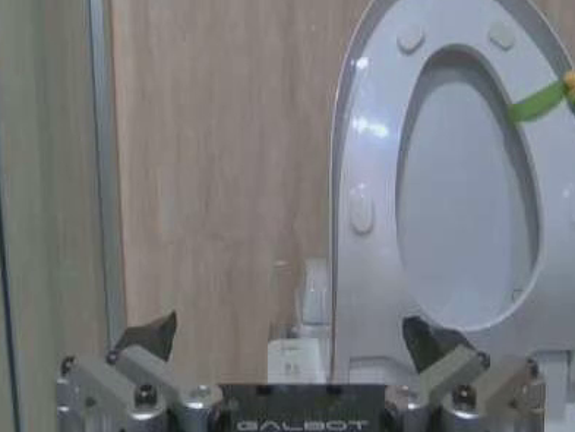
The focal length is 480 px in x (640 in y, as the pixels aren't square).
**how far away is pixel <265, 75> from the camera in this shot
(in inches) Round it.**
38 in.

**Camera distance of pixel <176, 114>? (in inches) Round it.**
39 in.

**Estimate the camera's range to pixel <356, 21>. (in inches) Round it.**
38 in.

